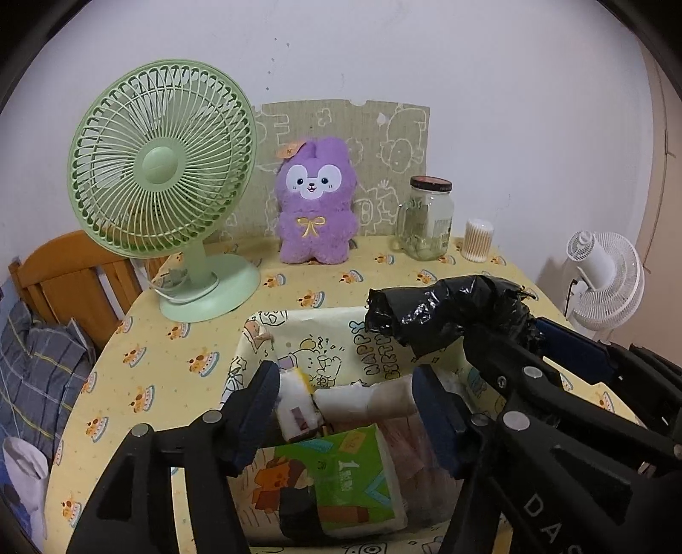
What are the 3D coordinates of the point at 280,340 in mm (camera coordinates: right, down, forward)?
(-46, 31, 185)

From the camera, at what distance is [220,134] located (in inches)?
8.15

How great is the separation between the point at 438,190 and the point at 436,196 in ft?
0.039

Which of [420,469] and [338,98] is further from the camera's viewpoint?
[338,98]

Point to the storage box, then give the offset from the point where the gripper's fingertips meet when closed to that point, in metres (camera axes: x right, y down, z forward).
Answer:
[256, 337], offset (-0.058, -0.008, 0.036)

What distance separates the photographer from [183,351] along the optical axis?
272mm

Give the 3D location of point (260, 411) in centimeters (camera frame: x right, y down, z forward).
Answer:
(-3.2, 4.3, 8.9)

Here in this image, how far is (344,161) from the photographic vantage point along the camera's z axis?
401 millimetres

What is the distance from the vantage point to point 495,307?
10.4 centimetres

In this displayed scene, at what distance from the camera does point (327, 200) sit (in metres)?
0.393

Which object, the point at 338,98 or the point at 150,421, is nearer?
the point at 150,421

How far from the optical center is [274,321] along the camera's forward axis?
0.176m

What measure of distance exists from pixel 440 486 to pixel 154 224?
0.325 metres

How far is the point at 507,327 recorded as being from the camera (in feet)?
0.344

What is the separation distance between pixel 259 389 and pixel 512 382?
9.1 centimetres

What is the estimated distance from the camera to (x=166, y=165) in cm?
17.5

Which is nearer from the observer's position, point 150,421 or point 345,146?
point 150,421

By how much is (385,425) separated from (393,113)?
1.626 ft
